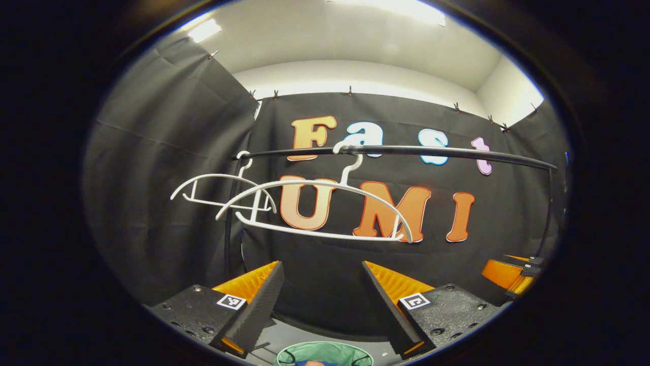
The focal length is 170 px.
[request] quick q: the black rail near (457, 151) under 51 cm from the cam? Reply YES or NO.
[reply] YES
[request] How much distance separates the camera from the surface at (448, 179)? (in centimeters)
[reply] 71.4 cm from the camera.
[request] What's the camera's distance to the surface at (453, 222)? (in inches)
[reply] Maybe 26.1 in.
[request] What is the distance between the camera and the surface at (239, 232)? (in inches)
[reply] Roughly 33.4 in from the viewpoint.
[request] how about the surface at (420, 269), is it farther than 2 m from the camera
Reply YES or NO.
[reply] NO
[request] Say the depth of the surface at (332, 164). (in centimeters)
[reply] Somewhere near 87.4 cm.
